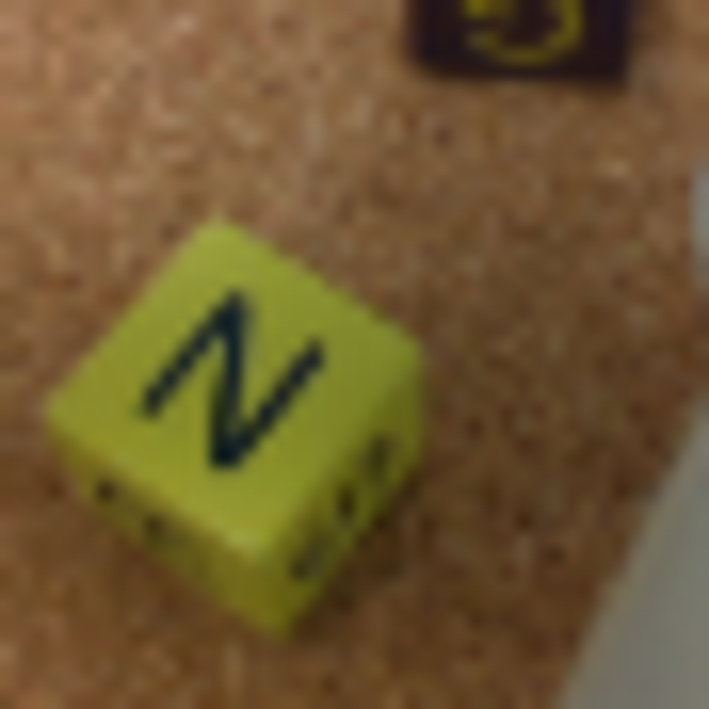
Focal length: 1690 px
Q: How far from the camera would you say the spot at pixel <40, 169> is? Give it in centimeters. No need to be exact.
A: 27 centimeters
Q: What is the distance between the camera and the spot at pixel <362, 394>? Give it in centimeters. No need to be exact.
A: 21 centimeters
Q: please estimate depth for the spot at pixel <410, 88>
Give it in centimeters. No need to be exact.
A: 27 centimeters
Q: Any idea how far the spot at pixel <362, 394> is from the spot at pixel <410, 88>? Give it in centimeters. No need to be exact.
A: 8 centimeters
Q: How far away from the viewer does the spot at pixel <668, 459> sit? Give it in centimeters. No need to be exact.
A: 24 centimeters
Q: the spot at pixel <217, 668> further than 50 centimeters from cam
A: no
